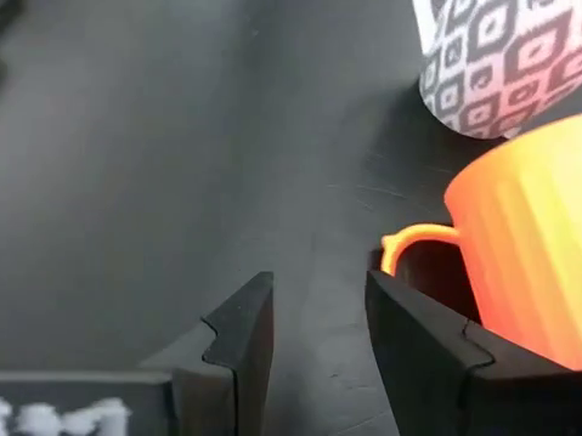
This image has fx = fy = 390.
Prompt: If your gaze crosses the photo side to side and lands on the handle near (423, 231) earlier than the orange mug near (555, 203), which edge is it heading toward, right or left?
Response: right

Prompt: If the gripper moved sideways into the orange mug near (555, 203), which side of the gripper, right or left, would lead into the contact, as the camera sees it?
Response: right

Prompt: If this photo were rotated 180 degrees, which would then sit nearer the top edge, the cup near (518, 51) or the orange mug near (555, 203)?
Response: the orange mug

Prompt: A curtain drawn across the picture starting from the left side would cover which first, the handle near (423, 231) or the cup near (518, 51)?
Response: the handle

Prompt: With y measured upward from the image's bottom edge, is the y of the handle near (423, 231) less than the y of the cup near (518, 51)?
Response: yes

